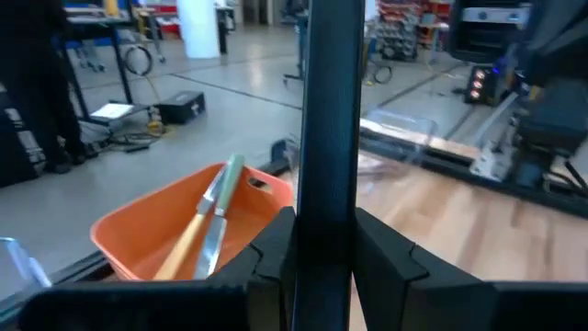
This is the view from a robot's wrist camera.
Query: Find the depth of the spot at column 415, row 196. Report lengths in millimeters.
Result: around 510 millimeters
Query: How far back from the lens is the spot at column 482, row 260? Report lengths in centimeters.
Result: around 38.2 centimeters
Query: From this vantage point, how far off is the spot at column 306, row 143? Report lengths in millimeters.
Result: around 94 millimeters
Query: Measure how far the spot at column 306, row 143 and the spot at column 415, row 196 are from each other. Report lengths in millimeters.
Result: around 465 millimeters
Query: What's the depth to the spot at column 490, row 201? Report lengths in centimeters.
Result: around 49.7 centimeters
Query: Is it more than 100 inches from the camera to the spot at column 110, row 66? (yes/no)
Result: yes
